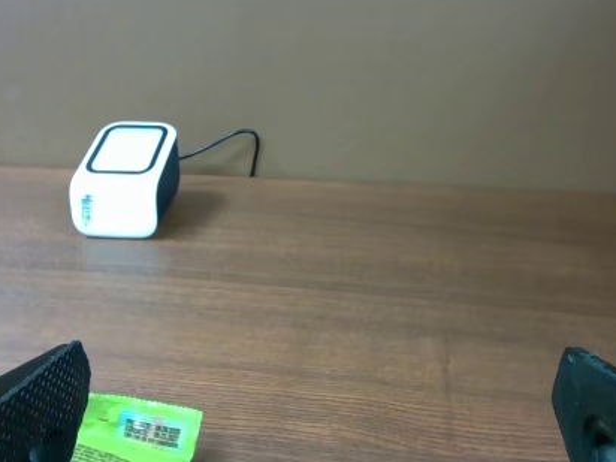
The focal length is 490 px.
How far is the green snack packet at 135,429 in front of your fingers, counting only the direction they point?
0.12 metres
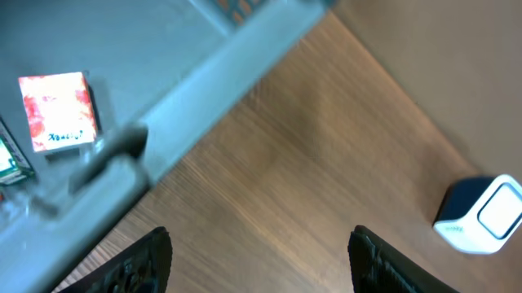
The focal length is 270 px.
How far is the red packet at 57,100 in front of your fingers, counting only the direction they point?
0.19 metres
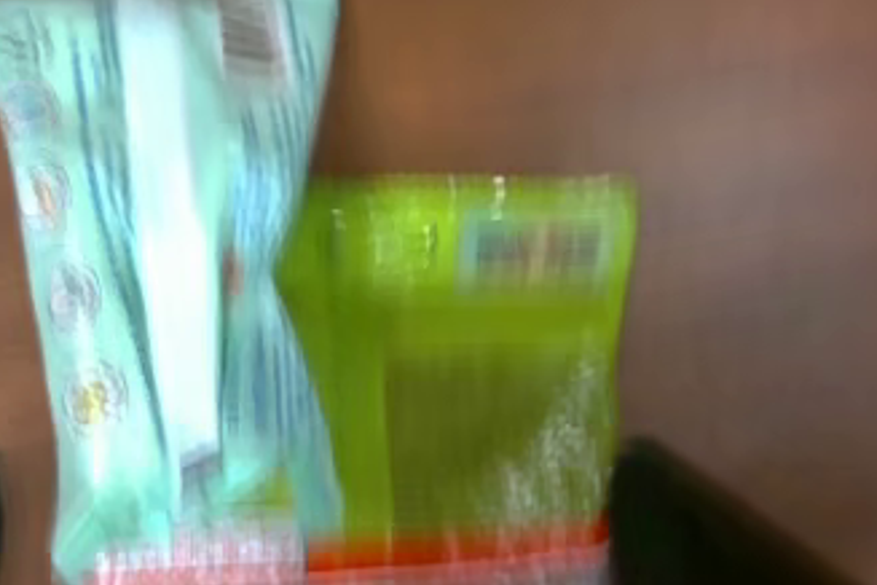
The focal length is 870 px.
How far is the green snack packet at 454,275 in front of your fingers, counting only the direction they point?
0.12 metres
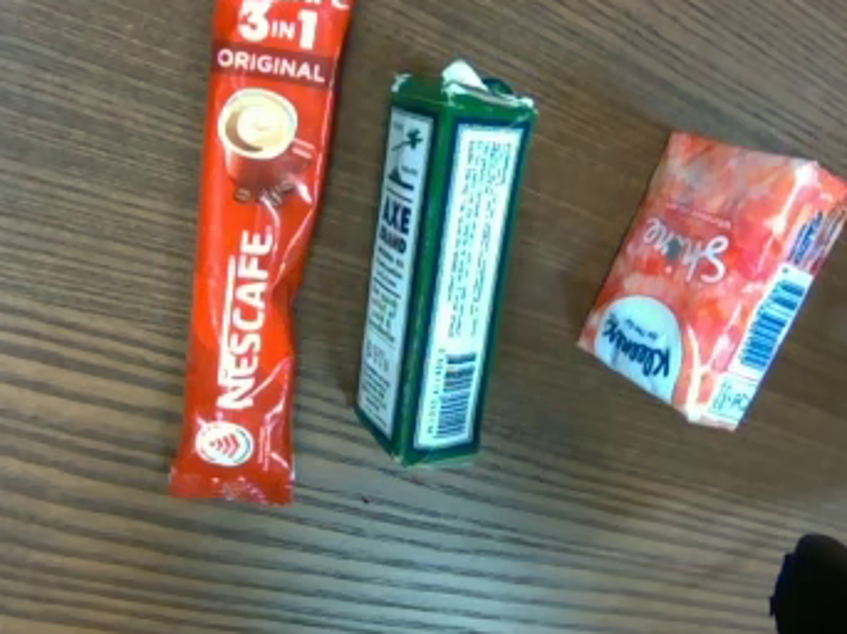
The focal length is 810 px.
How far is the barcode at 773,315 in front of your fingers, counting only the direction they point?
0.12 metres
